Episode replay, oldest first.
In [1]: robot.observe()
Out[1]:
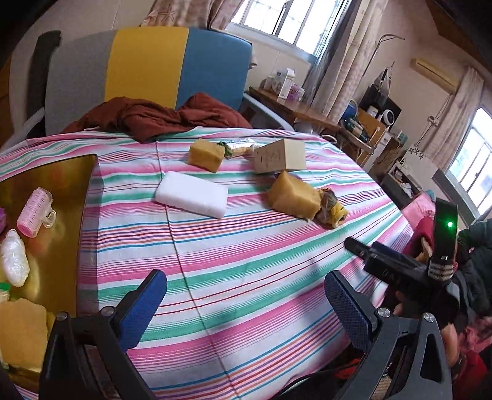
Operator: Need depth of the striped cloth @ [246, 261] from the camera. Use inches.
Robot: It's 8.6 inches away.
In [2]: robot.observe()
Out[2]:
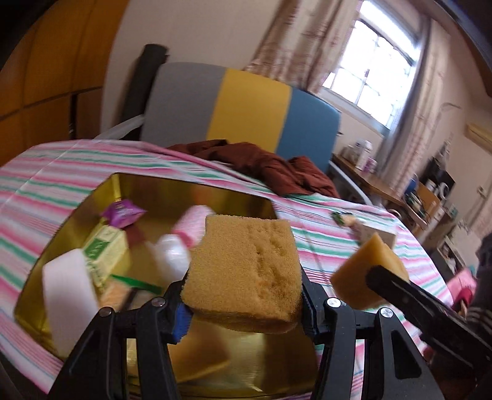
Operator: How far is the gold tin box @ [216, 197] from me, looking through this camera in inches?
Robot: The gold tin box @ [216, 197] sits about 11.8 inches away.
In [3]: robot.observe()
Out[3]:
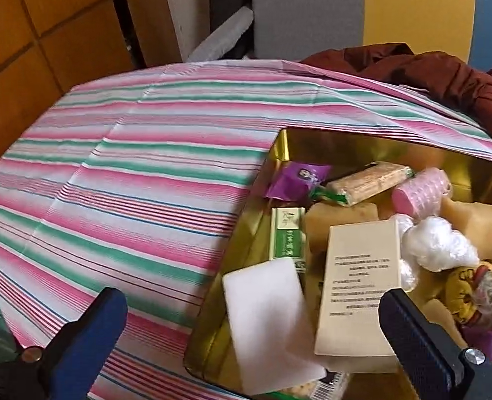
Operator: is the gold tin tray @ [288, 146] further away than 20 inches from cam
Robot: No
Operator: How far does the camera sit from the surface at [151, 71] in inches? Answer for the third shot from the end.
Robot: Depth: 23.9 inches.
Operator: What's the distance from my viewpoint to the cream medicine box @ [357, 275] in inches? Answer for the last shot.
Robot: Estimated at 6.9 inches.
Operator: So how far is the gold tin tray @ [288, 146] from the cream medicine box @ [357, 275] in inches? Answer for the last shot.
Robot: I'd say 8.1 inches.
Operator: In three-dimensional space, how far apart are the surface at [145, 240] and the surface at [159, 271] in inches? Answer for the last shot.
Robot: approx 1.8 inches
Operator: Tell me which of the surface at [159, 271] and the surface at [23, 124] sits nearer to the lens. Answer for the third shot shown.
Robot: The surface at [159, 271] is nearer the lens.
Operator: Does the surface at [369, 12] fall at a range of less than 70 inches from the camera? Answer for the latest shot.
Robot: Yes
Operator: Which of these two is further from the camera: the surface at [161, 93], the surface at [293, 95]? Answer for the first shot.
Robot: The surface at [293, 95], it's more distant.
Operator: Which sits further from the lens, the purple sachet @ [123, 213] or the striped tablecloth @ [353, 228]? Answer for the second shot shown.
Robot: That would be the striped tablecloth.
